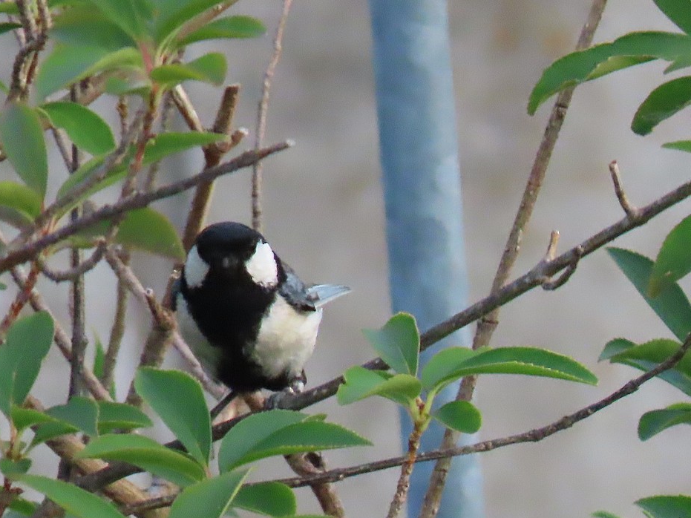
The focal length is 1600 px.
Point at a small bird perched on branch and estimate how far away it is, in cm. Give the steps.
Location: (249, 311)
Endpoints: (200, 232), (296, 391)
Span in the image = sqrt((296 - 200)^2 + (391 - 232)^2) = 186 px
True span ≈ 6.6 cm
Depth = focal length * true span / span in the image = 1600 * 6.6 / 186 = 56.8 cm
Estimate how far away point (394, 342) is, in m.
0.379
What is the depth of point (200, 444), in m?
0.367
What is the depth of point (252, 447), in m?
0.361
